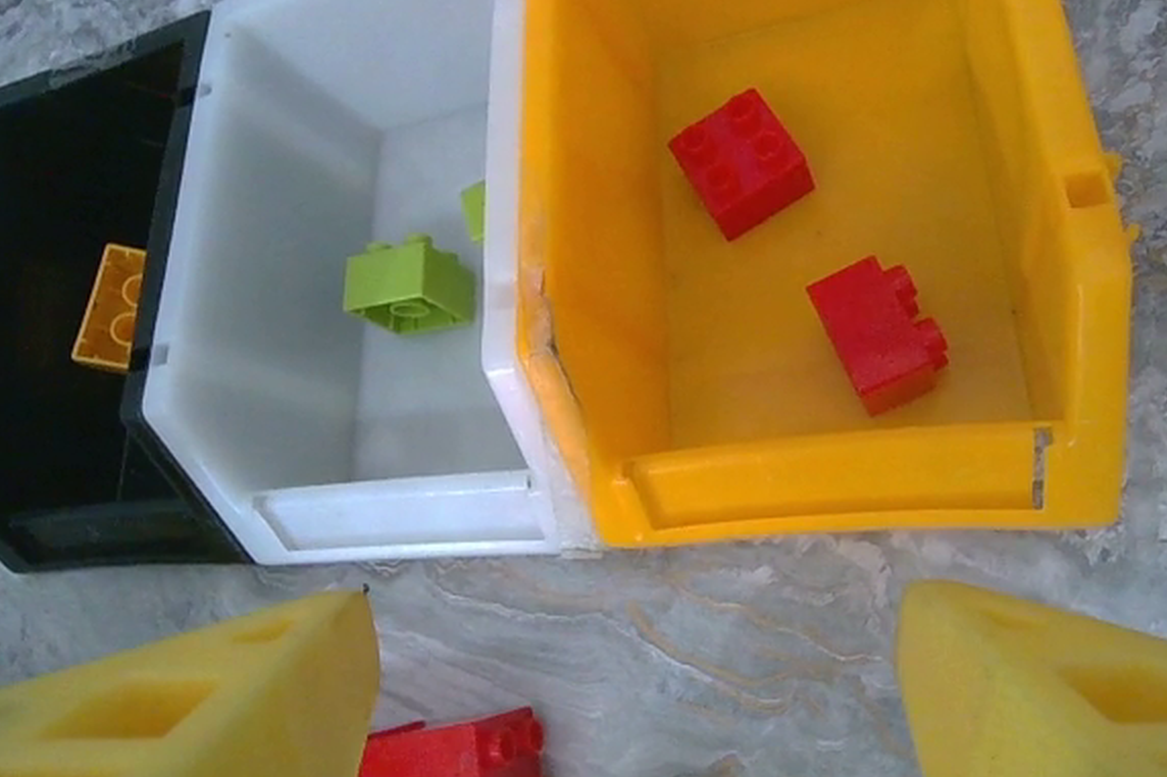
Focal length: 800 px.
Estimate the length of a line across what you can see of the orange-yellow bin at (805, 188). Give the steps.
True size ≈ 12.3 cm
Edges: (521, 188), (1110, 188)
Size in the image = 1110 - 521 = 589 px
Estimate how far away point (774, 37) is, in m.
0.265
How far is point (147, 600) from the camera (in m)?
0.307
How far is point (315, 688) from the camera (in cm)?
7.7
